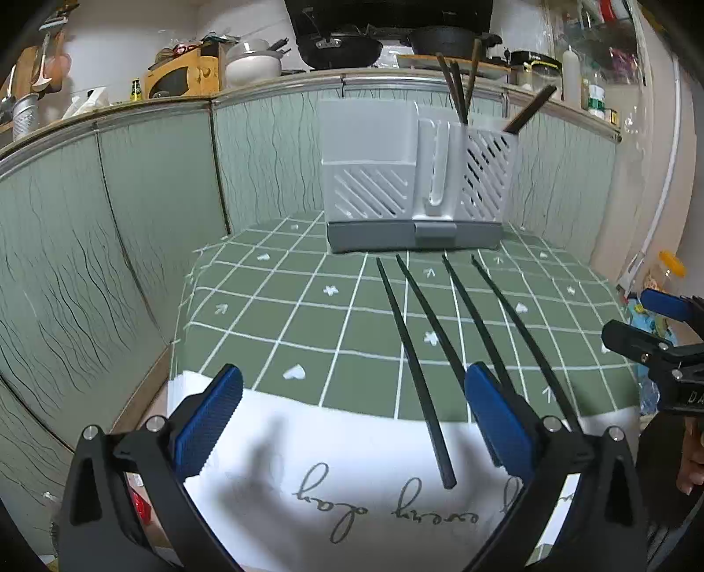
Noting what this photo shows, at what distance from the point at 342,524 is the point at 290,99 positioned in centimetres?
87.4

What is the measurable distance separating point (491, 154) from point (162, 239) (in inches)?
30.70

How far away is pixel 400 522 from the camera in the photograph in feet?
0.33

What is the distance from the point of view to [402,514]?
0.340 feet

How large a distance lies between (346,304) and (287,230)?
0.20 m

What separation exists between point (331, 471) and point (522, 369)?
159 mm

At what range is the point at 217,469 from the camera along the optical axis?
0.393 feet

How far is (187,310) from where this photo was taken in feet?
0.81

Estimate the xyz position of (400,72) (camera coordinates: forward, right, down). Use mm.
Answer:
(538, 128, -587)

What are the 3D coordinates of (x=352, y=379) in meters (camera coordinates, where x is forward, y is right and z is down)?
(0.180, 0.000, 0.059)

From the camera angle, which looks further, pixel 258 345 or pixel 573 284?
pixel 573 284

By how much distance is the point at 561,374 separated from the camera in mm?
167

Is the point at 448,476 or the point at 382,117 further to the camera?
the point at 382,117

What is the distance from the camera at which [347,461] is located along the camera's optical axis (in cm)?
13.1

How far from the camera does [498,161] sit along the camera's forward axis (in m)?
0.27

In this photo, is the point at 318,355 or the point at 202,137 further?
the point at 202,137

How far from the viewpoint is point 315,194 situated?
2.588ft

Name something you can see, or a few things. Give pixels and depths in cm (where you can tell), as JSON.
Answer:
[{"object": "microwave", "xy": [185, 75]}, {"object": "green checked tablecloth", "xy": [282, 308], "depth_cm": 24.1}, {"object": "white slotted utensil holder", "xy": [414, 185], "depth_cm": 28.5}]
